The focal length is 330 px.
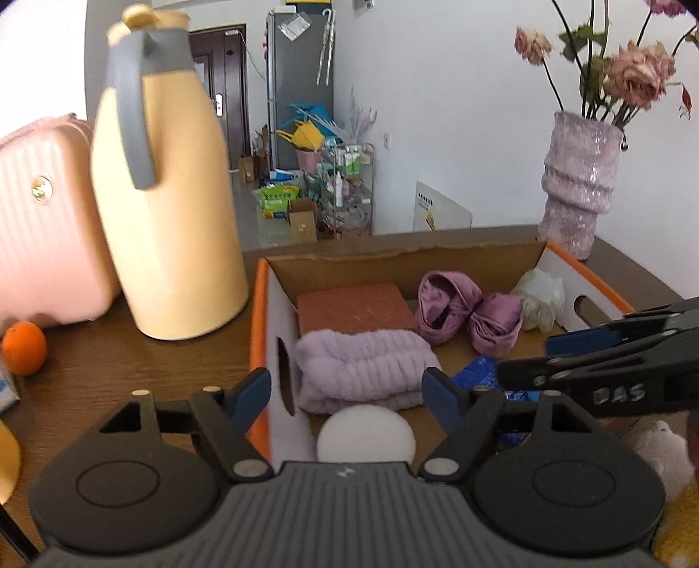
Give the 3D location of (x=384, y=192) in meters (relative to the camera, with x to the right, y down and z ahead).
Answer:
(0.210, -0.569, 1.805)

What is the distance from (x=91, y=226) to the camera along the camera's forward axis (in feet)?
0.838

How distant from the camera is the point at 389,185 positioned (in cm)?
172.3

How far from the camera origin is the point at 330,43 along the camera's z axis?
85.68 inches

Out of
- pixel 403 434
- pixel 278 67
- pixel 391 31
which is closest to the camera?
pixel 403 434

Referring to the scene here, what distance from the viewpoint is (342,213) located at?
6.594 ft

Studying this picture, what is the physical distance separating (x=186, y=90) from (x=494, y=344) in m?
0.341

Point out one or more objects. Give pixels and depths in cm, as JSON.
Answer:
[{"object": "white ball", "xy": [366, 433], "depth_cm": 18.4}, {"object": "desk", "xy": [131, 354], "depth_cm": 27.6}, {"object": "yellow jug", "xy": [171, 210], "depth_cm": 23.4}]

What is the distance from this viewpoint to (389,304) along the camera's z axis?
0.295 meters

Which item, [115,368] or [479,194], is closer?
[115,368]

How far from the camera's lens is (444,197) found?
121.6 centimetres

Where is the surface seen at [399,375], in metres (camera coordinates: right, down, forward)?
(0.036, 0.057, 0.216)

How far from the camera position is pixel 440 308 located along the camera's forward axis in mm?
283

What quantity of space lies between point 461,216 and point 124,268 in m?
1.109

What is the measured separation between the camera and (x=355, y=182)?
191.8 cm

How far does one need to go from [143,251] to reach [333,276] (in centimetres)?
17.8

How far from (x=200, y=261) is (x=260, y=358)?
13.7cm

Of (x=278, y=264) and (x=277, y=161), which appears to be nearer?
(x=278, y=264)
